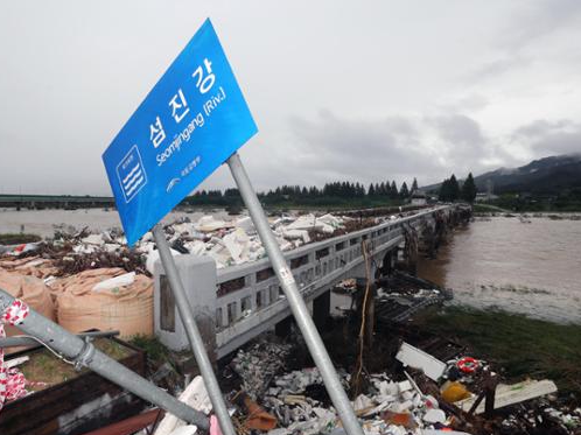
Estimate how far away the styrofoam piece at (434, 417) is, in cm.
497.3
